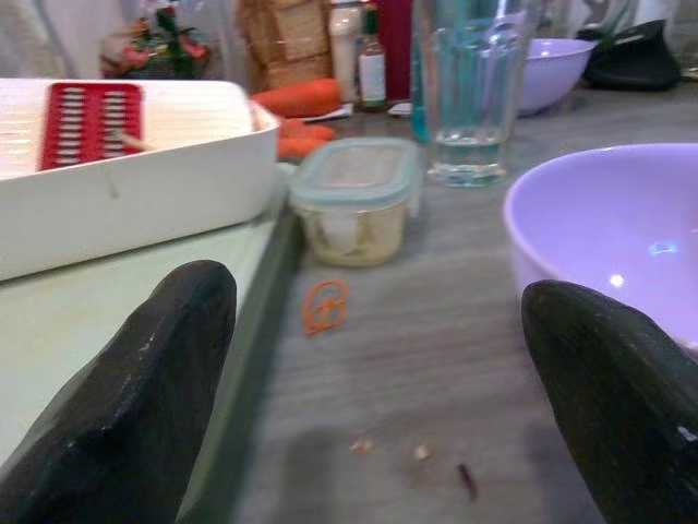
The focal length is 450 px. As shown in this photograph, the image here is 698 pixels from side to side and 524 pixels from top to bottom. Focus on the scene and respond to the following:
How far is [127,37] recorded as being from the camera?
456 millimetres

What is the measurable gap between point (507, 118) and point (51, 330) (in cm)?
27.8

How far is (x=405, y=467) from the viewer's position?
5.22 inches

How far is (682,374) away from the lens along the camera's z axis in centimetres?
6.1

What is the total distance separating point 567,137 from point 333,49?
0.292 metres

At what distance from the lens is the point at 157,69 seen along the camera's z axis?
0.462 m

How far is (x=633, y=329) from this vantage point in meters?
0.070

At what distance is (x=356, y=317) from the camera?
0.640 ft

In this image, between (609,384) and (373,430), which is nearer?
(609,384)

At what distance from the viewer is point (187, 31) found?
47.6 cm

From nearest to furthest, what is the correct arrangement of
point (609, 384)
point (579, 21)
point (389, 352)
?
point (609, 384)
point (389, 352)
point (579, 21)

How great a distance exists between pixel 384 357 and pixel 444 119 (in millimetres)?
198

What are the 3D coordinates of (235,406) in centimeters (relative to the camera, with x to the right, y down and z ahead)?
(-3.7, 4.6, 14.0)

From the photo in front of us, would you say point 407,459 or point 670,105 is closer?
point 407,459

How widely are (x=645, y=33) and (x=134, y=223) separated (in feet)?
1.861

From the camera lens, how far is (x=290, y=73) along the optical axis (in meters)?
0.530

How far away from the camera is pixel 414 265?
0.224 m

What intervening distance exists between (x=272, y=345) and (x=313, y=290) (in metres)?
0.042

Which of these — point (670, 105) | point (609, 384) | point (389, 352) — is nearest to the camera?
point (609, 384)

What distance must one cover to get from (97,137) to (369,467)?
207 millimetres

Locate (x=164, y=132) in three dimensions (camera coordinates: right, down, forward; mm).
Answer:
(-102, -69, 238)

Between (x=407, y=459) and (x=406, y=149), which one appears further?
(x=406, y=149)

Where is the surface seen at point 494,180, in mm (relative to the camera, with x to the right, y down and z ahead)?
(99, -55, 307)
